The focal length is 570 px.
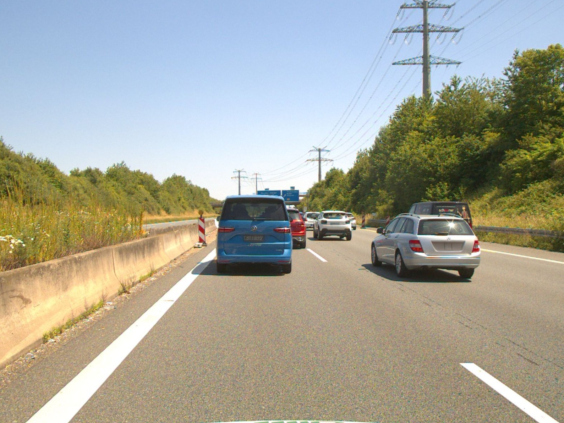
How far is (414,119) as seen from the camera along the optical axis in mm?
73706

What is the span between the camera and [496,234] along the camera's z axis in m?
31.3

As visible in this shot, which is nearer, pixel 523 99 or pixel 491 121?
pixel 523 99

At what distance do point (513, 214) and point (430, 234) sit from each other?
19.9 metres

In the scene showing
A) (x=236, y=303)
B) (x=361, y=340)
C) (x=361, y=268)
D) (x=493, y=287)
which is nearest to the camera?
(x=361, y=340)

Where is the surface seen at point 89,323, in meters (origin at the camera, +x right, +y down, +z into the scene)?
(-2.59, 1.44, 7.66)

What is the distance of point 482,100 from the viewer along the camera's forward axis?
197ft

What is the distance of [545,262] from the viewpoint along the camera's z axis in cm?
1790

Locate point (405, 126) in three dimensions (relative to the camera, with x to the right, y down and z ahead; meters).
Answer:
(15.85, -10.45, 74.08)

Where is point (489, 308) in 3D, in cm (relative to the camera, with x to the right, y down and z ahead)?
(331, 148, 921)

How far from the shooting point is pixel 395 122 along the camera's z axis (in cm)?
7492

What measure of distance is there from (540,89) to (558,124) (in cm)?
339

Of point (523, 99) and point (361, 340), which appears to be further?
point (523, 99)

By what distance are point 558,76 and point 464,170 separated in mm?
10930

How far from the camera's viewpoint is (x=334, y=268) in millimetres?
15525

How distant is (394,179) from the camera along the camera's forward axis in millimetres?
64227

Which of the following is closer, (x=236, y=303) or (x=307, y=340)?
(x=307, y=340)

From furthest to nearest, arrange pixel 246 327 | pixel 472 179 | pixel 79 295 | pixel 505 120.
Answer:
pixel 472 179 > pixel 505 120 > pixel 79 295 > pixel 246 327

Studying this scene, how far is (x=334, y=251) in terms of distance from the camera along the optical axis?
21707 millimetres

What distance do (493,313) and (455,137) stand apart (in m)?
53.3

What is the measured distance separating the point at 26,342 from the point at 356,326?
13.0 feet

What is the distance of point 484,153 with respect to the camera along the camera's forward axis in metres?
50.4

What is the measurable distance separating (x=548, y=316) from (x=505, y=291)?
2.66 metres
